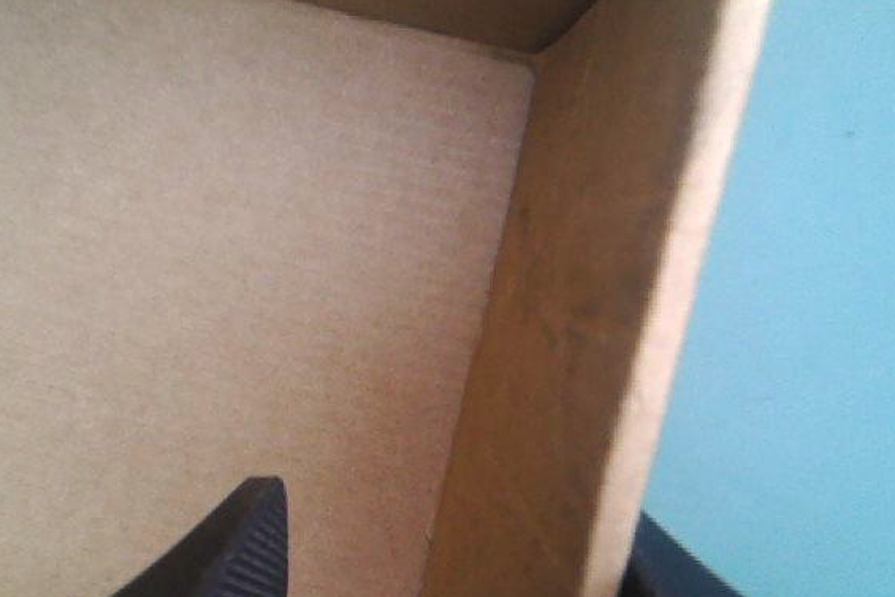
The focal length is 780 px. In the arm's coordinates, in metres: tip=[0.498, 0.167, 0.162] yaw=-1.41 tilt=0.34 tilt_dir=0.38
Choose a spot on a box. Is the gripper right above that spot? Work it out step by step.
Box: pixel (374, 262)
Going straight down, the gripper lands at: (445, 454)
Offset right in the image ≈ -0.019 m
Offset up in the image ≈ 0.047 m
Image right, in the arm's axes = (cos(yaw), sin(yaw)) = (cos(-1.41), sin(-1.41)) = (0.160, -0.987)
Image up, in the arm's axes = (-sin(yaw), cos(yaw)) = (0.987, 0.160)
Move = offset right × image right + offset up × image up = -0.019 × (0.160, -0.987) + 0.047 × (0.987, 0.160) = (0.043, 0.026) m
New position = tip + move = (0.498, 0.167) + (0.043, 0.026) = (0.541, 0.193) m
Distance to move = √(0.043² + 0.026²) = 0.050 m
Lined up (within 0.02 m)? 0.050 ≥ 0.02, so no
